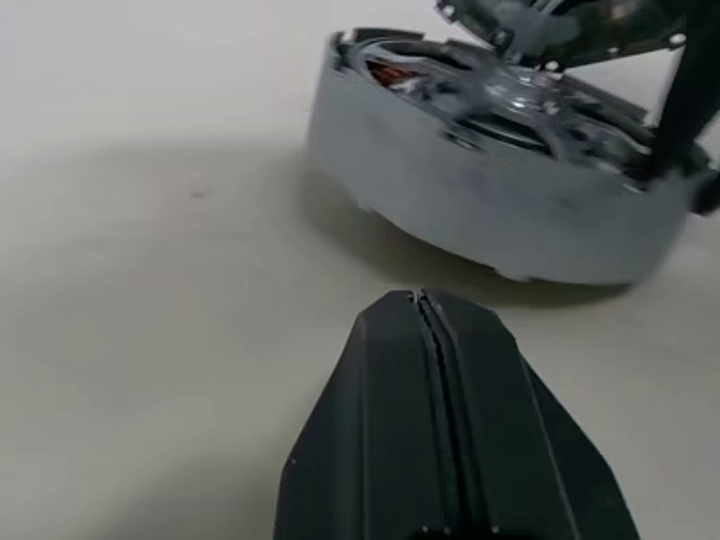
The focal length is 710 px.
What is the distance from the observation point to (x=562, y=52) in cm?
14.7

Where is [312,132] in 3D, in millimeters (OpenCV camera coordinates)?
(-11, -31, 156)

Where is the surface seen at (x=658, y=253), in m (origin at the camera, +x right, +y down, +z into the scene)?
(0.066, -0.004, 0.154)

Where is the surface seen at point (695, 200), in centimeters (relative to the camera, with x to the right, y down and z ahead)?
(7.4, -1.5, 15.3)

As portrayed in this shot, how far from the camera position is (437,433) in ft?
0.209

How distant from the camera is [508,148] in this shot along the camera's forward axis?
0.135 metres

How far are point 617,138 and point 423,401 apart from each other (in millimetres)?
102

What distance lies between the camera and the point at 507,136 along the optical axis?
13.7cm

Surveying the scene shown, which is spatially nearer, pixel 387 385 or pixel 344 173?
pixel 387 385

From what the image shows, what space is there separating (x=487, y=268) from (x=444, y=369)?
93 mm

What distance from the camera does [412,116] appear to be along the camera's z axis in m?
0.138

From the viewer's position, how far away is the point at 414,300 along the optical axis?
0.089 meters

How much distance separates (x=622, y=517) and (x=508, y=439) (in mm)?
12

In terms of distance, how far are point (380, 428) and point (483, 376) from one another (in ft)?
0.040

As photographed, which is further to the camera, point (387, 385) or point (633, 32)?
point (633, 32)

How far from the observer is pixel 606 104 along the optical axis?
6.19 inches

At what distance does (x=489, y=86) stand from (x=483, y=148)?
20 millimetres

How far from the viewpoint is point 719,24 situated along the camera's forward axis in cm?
12.8

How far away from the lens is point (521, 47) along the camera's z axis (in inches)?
5.85

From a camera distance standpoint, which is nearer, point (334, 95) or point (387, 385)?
point (387, 385)
